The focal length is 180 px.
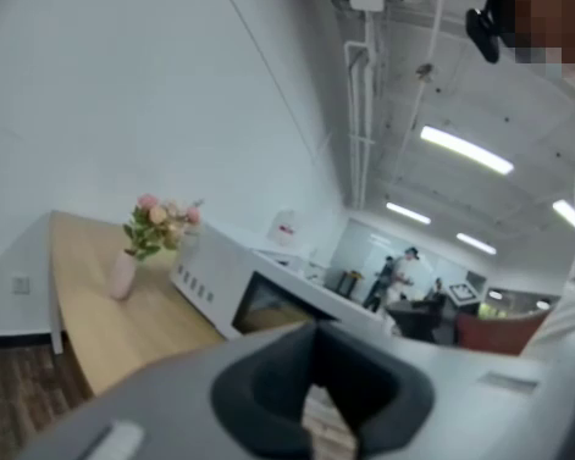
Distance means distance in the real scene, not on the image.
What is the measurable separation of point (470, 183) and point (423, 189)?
1.363m

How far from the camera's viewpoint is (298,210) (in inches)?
107.55

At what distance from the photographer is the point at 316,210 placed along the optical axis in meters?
3.413

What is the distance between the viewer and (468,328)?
21.4cm

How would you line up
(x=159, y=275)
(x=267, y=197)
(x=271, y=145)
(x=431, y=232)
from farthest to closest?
(x=431, y=232) > (x=267, y=197) > (x=271, y=145) > (x=159, y=275)

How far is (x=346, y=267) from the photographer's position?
5.303m

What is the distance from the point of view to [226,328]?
0.444 metres

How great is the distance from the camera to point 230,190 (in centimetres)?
144.9

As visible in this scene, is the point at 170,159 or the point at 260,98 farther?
the point at 260,98

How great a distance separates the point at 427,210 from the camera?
15.312ft

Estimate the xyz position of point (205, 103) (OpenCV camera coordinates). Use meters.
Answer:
(-0.502, -0.743, 0.941)

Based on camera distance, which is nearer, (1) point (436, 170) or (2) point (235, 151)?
(2) point (235, 151)

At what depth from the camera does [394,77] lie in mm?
1827

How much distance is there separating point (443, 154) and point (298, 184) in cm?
303.6

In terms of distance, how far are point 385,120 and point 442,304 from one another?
374.9cm

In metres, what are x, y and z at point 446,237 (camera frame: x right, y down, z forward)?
(4.861, 0.219, 4.433)

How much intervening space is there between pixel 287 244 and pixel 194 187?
1.311 metres

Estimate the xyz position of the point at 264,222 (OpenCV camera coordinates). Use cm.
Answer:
(-26.2, -8.2, 207.6)

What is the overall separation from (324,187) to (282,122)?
71.97 inches

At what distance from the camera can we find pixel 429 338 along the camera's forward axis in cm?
27.0

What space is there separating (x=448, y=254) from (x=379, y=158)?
3.675 meters

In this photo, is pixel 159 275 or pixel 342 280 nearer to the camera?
pixel 159 275

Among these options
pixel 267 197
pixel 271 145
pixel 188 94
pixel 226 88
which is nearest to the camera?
pixel 188 94
